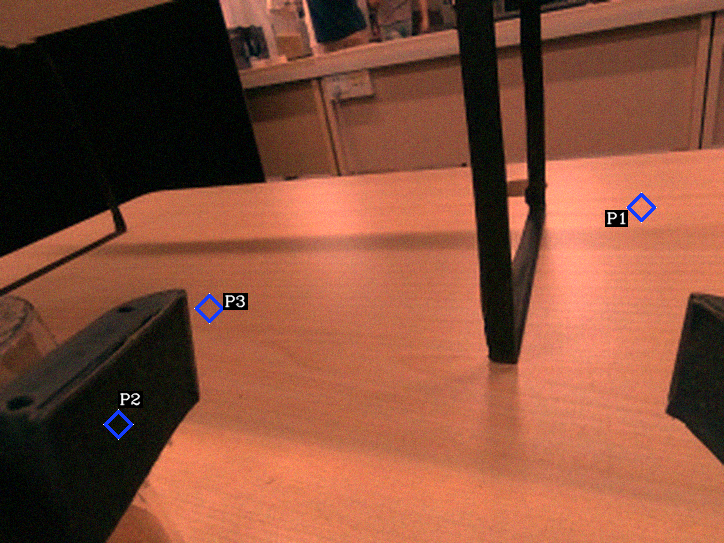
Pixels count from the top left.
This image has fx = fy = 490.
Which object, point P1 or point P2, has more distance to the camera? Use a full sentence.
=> Seen from the camera, of point P1 and point P2 the further one is point P1.
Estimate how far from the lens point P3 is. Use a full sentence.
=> In camera coordinates, point P3 has a depth of 343 millimetres.
